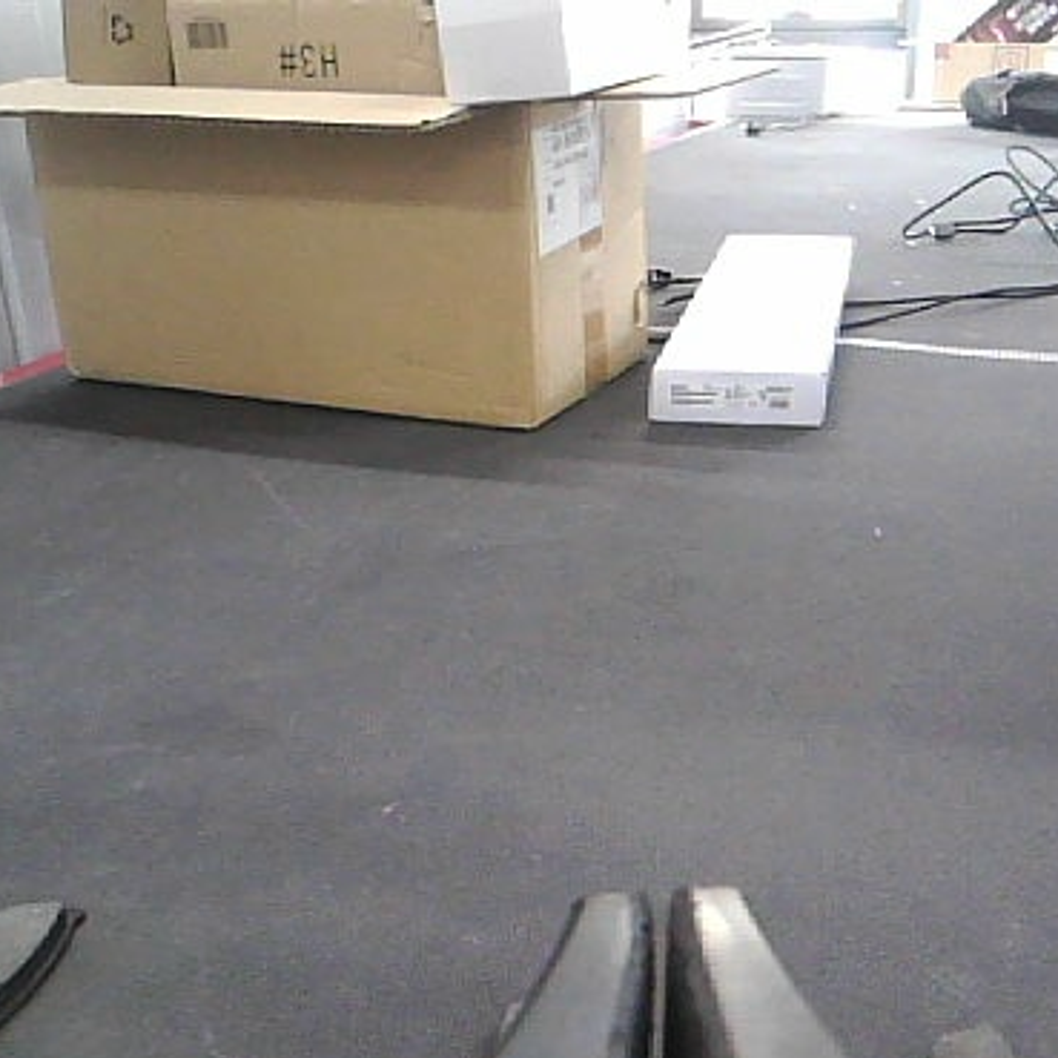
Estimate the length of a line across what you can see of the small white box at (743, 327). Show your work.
Actual span ≈ 13.8 cm
Edge pixels: (679, 324), (836, 332)
Span in the image = √((836 − 679)² + (332 − 324)²) = 157 px
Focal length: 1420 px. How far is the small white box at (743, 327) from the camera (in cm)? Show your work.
Depth = focal length × actual span ÷ span in the image = 1420 × 13.8 ÷ 157 = 124.8 cm
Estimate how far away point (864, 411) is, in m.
1.173
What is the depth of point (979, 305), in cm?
151.3
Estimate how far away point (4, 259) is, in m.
1.329
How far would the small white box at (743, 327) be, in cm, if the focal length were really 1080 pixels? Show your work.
Depth = focal length × actual span ÷ span in the image = 1080 × 13.8 ÷ 157 = 94.9 cm
